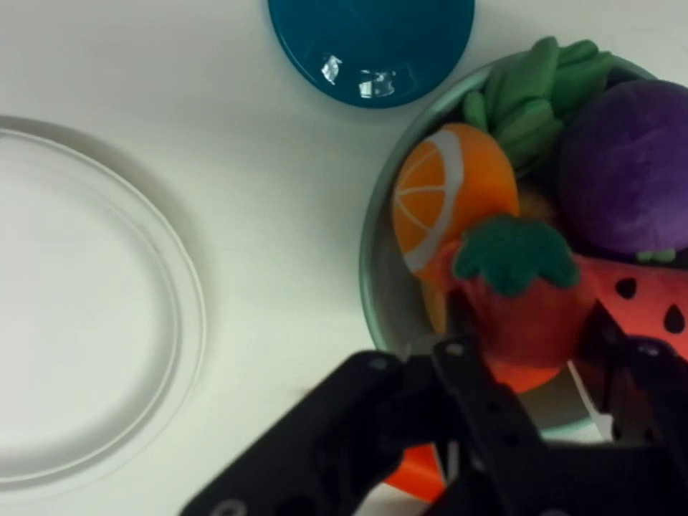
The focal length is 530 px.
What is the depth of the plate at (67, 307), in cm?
26.9
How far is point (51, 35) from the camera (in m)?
0.23
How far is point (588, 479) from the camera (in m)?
0.09
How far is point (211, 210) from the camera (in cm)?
26.0
